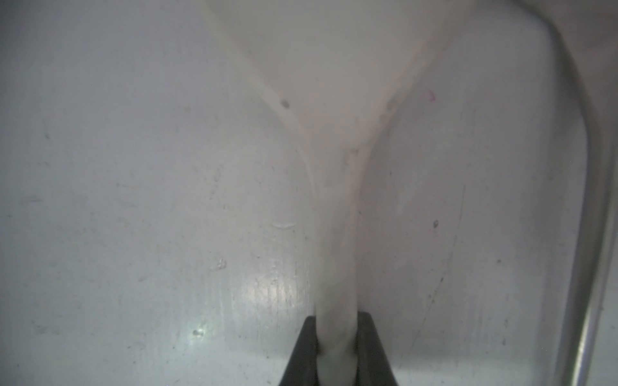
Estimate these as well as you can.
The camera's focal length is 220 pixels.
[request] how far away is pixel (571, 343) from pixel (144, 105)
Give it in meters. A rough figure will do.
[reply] 0.20 meters.
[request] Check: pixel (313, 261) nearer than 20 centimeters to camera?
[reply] Yep.
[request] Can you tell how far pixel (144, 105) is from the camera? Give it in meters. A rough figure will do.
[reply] 0.09 meters.
